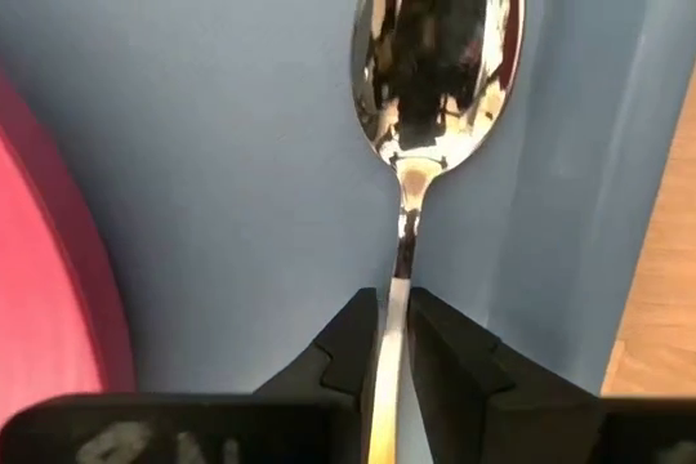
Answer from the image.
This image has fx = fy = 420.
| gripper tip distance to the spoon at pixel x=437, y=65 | 2 inches |
